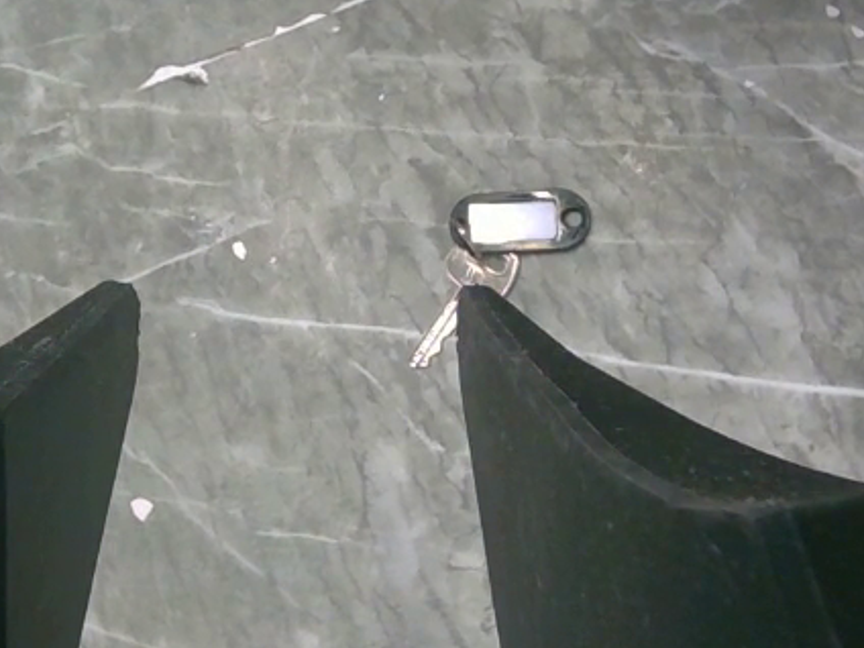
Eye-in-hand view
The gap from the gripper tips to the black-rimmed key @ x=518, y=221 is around 18.0 cm.
